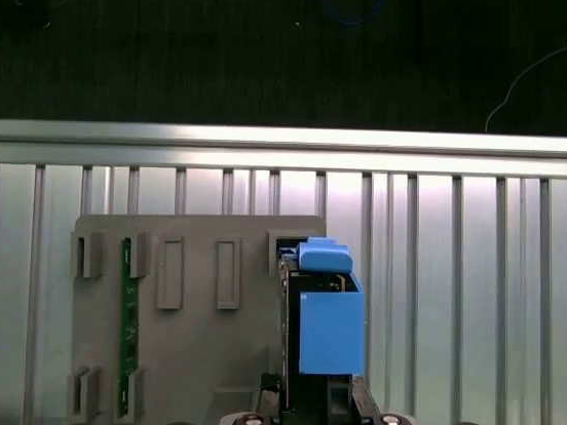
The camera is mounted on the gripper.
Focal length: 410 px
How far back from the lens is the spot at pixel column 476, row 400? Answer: 34.3 cm
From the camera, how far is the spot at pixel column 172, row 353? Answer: 33.1 cm
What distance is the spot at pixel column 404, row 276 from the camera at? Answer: 34.7 cm
